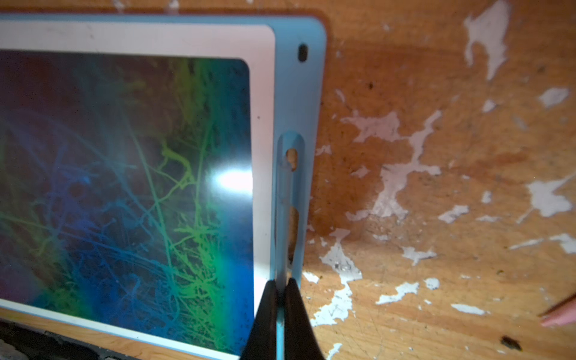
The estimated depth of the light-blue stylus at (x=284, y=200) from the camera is 8.8 cm.
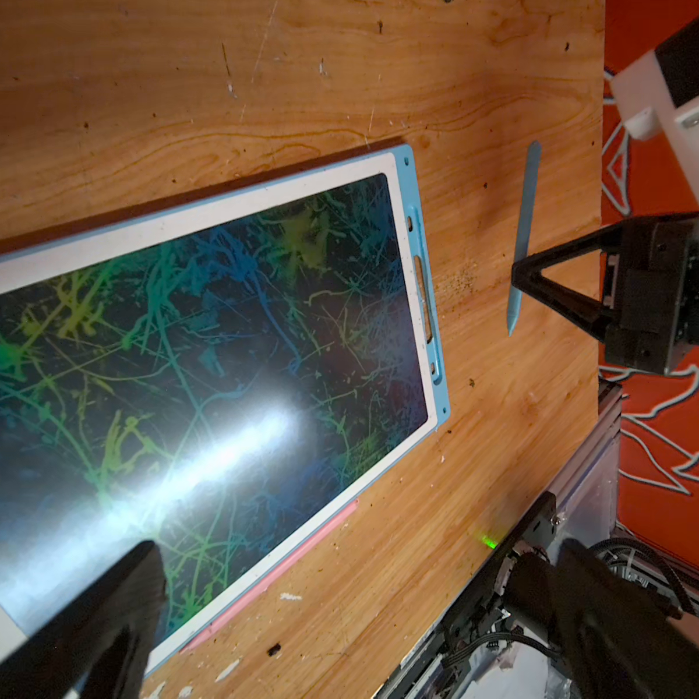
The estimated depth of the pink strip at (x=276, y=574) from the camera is 23.3 cm.
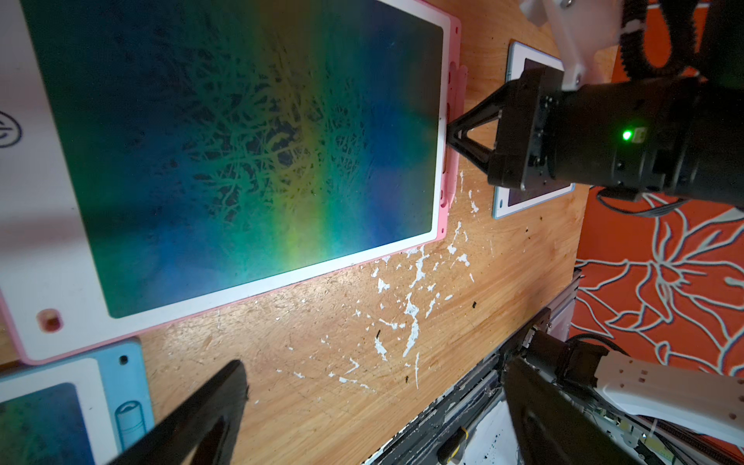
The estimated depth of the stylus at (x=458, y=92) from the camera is 24.8 cm.
